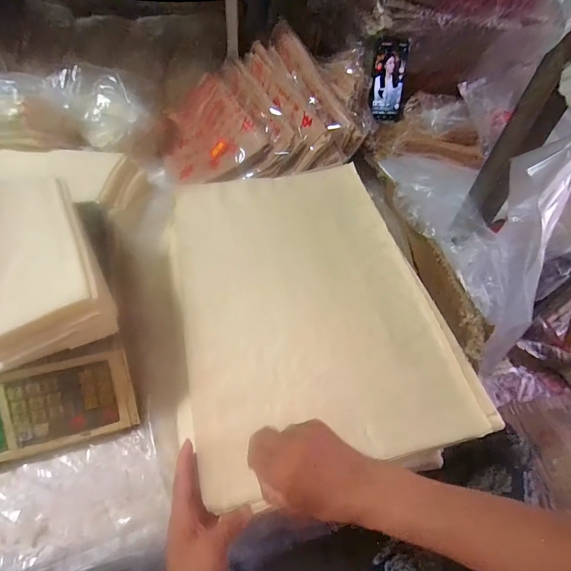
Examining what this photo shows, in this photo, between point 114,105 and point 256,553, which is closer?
point 256,553

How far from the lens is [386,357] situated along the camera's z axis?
481 mm

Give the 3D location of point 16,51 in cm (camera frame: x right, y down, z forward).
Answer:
(-59.5, -51.7, 80.9)

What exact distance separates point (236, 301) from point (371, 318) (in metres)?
0.186

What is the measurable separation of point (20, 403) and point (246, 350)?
10.09 inches

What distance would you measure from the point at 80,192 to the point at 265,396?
437 mm

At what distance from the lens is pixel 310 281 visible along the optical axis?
532mm

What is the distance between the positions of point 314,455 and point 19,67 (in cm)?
99.3

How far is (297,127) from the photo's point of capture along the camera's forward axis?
26.86 inches

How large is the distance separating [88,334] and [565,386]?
3.596 ft

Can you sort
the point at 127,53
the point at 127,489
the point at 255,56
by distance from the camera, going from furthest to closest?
the point at 127,53 → the point at 255,56 → the point at 127,489

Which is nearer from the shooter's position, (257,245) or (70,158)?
(257,245)

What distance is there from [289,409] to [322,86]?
1.942 ft

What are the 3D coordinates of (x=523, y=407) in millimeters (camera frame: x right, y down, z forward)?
(586, 299, 899)

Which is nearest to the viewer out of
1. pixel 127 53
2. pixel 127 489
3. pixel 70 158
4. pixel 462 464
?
pixel 127 489

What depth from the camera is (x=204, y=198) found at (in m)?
0.596

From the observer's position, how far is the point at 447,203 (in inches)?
21.39

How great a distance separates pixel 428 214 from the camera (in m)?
0.562

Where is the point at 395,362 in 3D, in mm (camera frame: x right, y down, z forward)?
(144, 100, 478)

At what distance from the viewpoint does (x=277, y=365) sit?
0.455 metres

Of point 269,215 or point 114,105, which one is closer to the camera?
point 269,215

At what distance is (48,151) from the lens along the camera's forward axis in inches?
25.62

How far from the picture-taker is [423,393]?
1.494 ft
